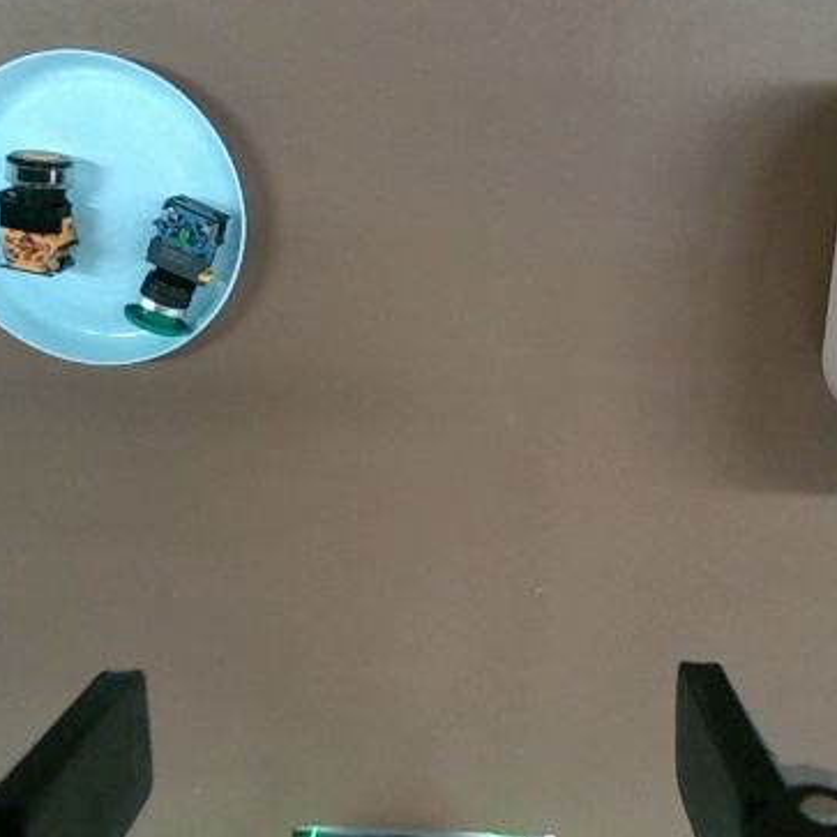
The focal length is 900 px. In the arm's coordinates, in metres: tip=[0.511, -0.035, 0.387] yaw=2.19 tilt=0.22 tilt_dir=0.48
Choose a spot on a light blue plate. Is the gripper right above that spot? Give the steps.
Light blue plate: at (141, 144)
Spot straight below the gripper: (476, 257)
Gap right in the image ~ -0.195 m
Gap up in the image ~ 0.071 m
Image right, in the arm's axes = (cos(yaw), sin(yaw)) = (cos(2.19), sin(2.19)) = (-0.580, 0.814)
Image up, in the arm's axes = (-sin(yaw), cos(yaw)) = (-0.814, -0.580)
Move = gap right * image right + gap up * image up = -0.195 * (-0.580, 0.814) + 0.071 * (-0.814, -0.580) = (0.055, -0.200) m
Goal = tip + move = (0.511, -0.035) + (0.055, -0.200) = (0.566, -0.235) m
Length of the move = sqrt(0.055**2 + (-0.200)**2) = 0.207 m
Lined up (within 0.02 m)? 0.207 >= 0.02, so no
